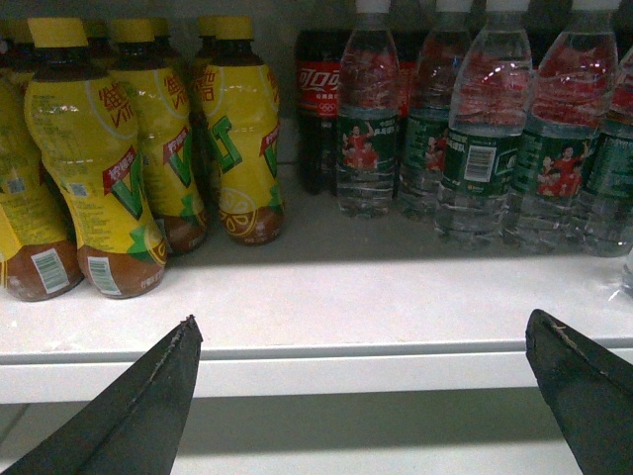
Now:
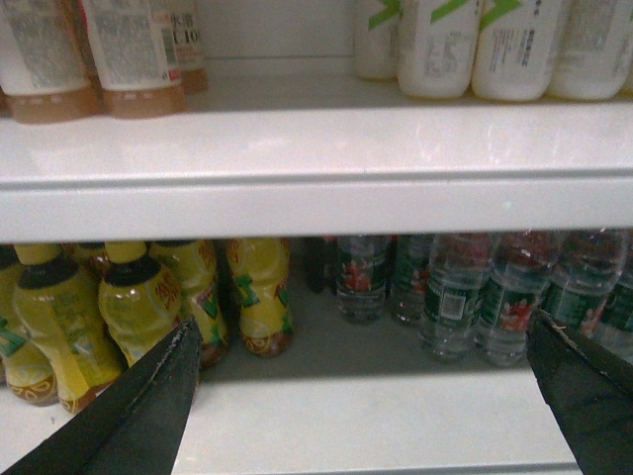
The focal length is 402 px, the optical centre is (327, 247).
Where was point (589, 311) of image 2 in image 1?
out of view
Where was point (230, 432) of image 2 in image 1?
[202, 310]
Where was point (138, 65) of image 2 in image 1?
out of view
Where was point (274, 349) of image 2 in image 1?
[260, 231]
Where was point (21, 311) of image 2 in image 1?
out of view
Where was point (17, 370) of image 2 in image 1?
out of view
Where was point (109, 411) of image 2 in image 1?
on the gripper
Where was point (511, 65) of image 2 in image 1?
out of view
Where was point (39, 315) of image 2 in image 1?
out of view
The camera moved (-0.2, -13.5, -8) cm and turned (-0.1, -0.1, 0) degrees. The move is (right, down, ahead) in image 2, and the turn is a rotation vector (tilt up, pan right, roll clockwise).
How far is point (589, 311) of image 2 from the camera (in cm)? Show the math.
In image 1: out of view, so can't triangulate
Estimated depth ≈ 42.1 cm
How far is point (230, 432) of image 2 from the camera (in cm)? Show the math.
In image 1: (202, 310)
Lens distortion: small
Corrected for the turn = (202, 310) rotated by (0.1, 0.1, 0) degrees = (203, 309)
Disparity in y = 309 - 432 = -123 px
Pixels from centre = 309 - 247 = 62 px
Depth = (focal length * move down - pixels from centre * move ahead) / disparity = (402 * (-13.5) - 62 * (-8)) / (-123) = (-5427 - (-496)) / (-123) = -4931 / (-123) = 40.1 cm
